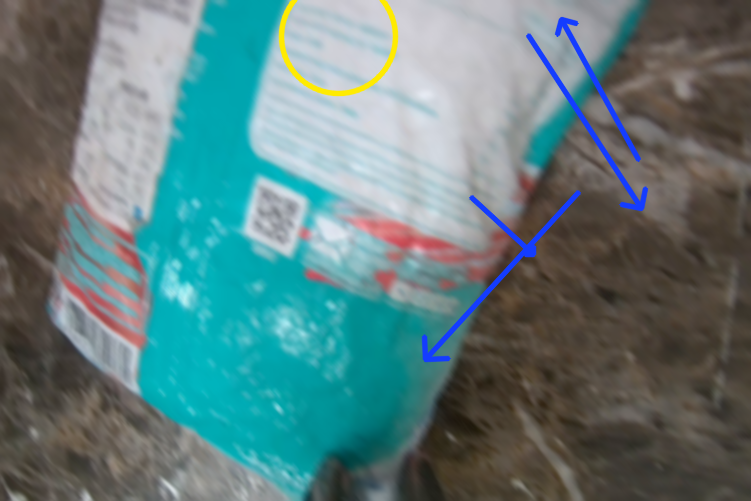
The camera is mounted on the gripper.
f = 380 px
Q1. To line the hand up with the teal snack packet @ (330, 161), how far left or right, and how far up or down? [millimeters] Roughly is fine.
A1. Lining up the fingers on the teal snack packet @ (330, 161) means moving them 7 mm to the left and 71 mm up.

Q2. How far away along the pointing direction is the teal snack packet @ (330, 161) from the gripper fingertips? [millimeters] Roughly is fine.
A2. The approach depth from the fingertips to the teal snack packet @ (330, 161) is about 10 mm.

